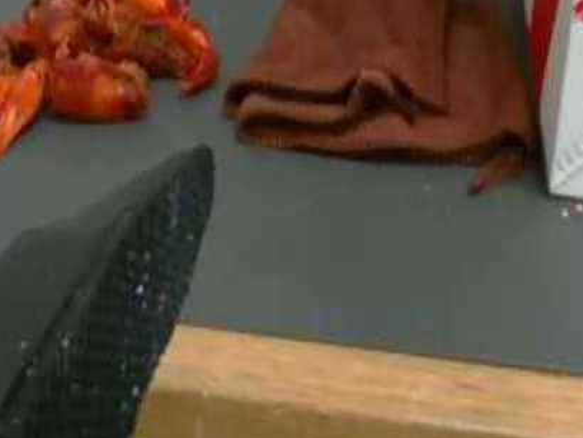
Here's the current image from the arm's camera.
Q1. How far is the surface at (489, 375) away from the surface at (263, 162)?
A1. 0.148 m

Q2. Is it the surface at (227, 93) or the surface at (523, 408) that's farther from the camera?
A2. The surface at (227, 93)

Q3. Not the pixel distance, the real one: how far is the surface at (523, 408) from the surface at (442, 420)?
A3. 0.029 m

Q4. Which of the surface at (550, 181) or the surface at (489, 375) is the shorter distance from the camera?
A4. The surface at (489, 375)

